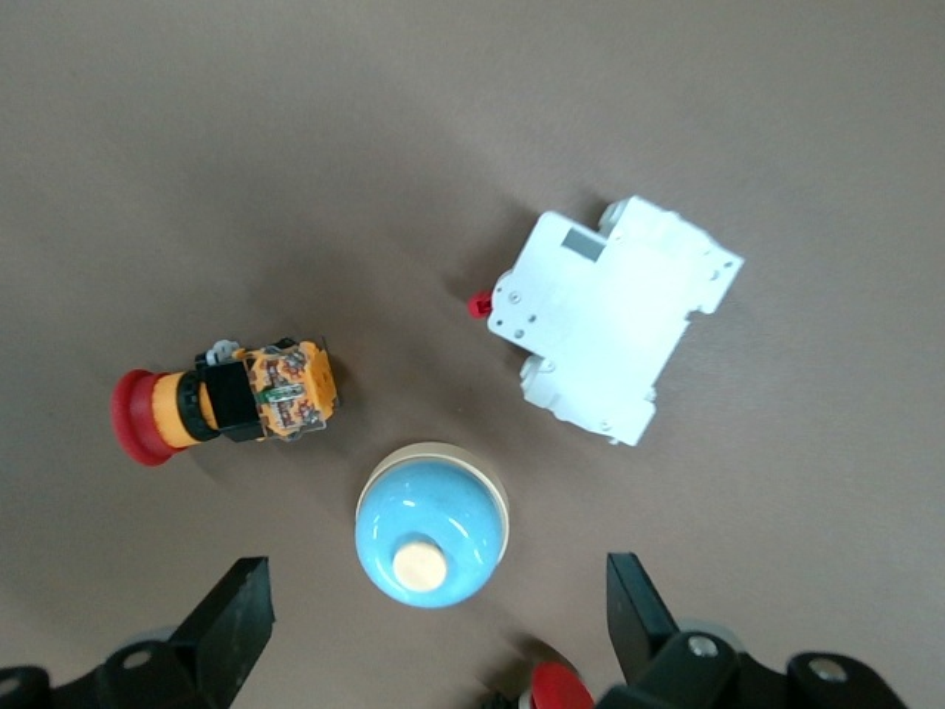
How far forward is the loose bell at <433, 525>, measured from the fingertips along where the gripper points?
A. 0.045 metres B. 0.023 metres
A
